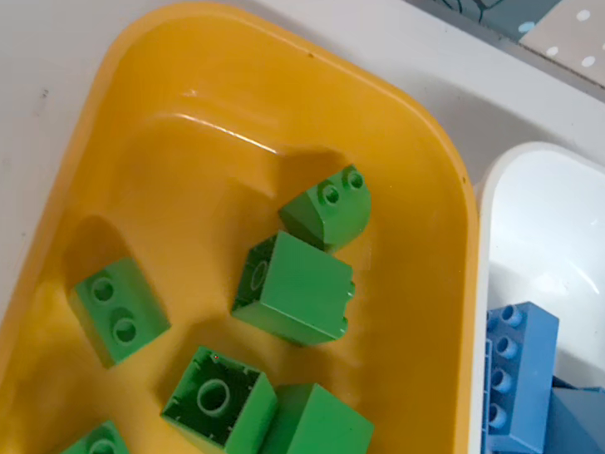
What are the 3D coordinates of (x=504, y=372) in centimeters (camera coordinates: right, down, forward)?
(9.2, 6.4, 28.1)

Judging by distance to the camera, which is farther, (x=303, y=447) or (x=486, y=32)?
(x=486, y=32)

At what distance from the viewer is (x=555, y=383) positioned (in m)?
0.299

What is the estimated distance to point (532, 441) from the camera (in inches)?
10.67

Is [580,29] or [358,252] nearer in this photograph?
[358,252]

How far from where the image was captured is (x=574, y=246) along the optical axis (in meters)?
0.345

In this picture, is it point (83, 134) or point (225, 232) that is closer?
point (83, 134)

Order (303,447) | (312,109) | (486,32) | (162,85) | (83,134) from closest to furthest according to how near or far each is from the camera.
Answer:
(83,134)
(303,447)
(162,85)
(312,109)
(486,32)

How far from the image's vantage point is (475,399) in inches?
8.76

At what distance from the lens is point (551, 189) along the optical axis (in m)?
0.308

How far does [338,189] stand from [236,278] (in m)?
0.060

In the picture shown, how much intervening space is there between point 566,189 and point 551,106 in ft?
0.390

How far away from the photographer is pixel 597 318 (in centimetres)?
35.7

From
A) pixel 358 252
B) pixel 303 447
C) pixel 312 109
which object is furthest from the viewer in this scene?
pixel 358 252

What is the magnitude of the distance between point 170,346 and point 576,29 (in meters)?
0.364

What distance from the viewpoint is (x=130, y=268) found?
213 mm

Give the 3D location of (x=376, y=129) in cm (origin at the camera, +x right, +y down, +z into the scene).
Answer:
(3.1, -4.1, 26.0)

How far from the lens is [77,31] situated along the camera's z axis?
25.5 centimetres

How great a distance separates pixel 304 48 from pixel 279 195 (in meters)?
0.072

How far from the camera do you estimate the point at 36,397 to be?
20.3cm

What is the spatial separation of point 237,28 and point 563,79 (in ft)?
1.040

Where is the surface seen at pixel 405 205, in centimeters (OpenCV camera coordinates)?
(4.6, -1.0, 27.4)

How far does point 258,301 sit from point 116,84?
0.096 meters
